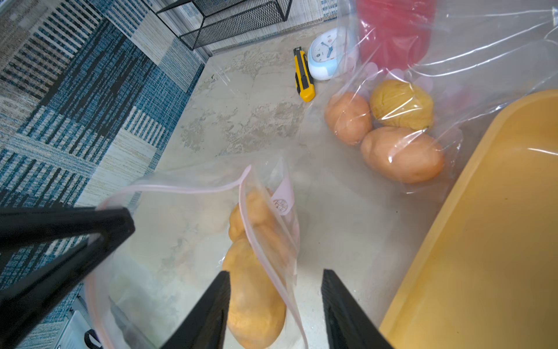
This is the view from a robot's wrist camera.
<question>Is the spot at 120,303 further away from the camera than the spot at 277,27?
A: Yes B: No</question>
<answer>B</answer>
<question>How far does the spot at 179,106 lie from the point of view of this shot?
A: 0.675 m B: 0.462 m C: 0.316 m</question>
<answer>A</answer>
<question>checking depth order, the spot at 410,151 or the spot at 244,87 nearer the camera?
A: the spot at 244,87 B: the spot at 410,151</question>
<answer>B</answer>
<question>What is the depth value of the spot at 82,150?
A: 3.991 m B: 0.975 m C: 1.972 m D: 0.482 m</question>
<answer>D</answer>
<question>what depth is the spot at 314,104 at
A: 0.399 m B: 1.896 m C: 0.870 m</question>
<answer>A</answer>
